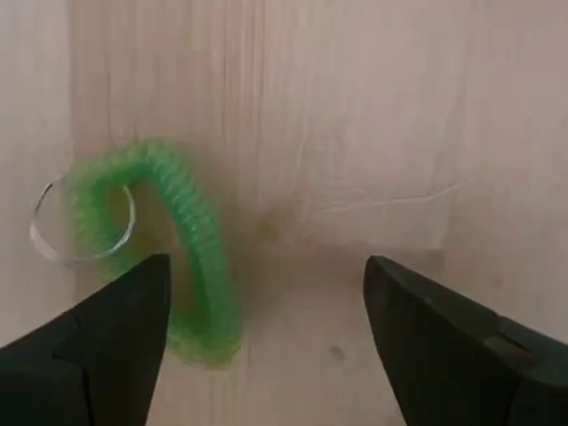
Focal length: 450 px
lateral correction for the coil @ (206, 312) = left
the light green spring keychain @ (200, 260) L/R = left
